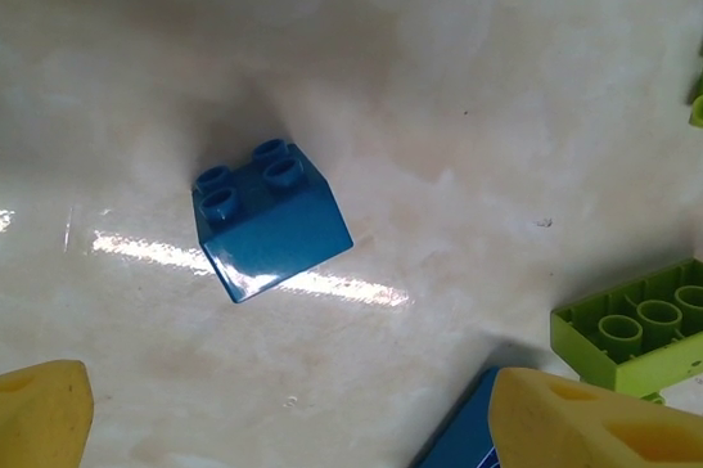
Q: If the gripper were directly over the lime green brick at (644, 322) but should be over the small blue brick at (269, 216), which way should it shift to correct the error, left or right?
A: Left.
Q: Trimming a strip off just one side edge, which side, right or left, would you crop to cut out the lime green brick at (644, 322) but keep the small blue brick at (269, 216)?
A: Right.
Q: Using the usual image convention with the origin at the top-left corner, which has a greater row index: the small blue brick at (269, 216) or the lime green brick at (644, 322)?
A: The lime green brick.
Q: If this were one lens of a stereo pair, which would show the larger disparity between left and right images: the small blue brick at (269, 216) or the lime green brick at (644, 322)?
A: The small blue brick.
